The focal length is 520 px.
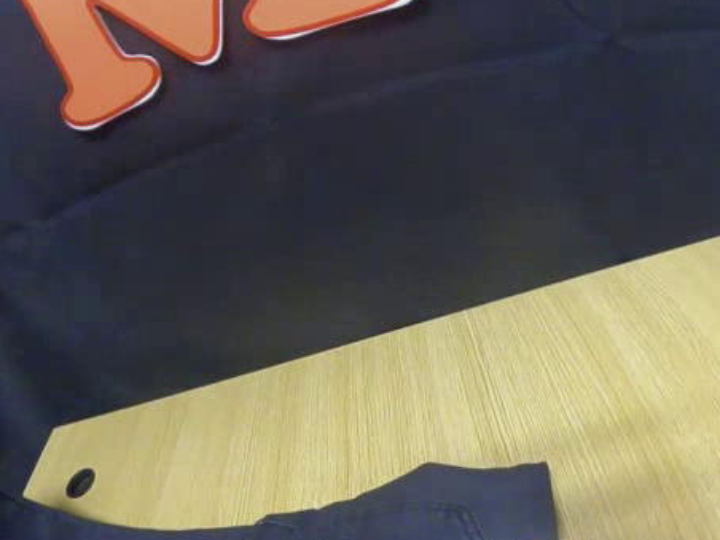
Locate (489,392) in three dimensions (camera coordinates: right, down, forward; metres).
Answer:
(0.140, 0.146, 0.516)

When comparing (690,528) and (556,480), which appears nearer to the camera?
(690,528)

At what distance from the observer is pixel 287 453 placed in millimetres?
531

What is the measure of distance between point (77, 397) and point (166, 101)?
1.906 feet

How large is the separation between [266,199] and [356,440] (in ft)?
0.999

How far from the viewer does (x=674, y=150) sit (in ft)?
1.542

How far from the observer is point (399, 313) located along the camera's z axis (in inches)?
24.25

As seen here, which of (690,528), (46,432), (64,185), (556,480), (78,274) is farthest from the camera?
(46,432)

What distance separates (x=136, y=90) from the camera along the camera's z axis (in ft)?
1.431

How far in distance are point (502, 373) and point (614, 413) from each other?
5.41 inches

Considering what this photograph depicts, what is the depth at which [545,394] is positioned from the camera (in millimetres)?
485

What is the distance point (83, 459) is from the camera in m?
0.665

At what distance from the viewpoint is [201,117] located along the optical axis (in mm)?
460

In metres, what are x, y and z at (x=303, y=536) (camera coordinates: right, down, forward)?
(-0.053, 0.275, 0.407)

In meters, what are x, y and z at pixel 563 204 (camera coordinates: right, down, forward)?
(0.220, -0.087, 0.524)

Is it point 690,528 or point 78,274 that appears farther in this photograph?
point 78,274

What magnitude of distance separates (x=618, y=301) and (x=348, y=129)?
0.375 m

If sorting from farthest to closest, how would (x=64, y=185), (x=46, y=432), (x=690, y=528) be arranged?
(x=46, y=432) → (x=64, y=185) → (x=690, y=528)

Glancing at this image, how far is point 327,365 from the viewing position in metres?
0.653

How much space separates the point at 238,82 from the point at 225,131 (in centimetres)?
5.8

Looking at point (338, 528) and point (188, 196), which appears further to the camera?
point (188, 196)

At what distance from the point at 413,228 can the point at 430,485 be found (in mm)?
296

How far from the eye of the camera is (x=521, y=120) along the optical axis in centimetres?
46.3
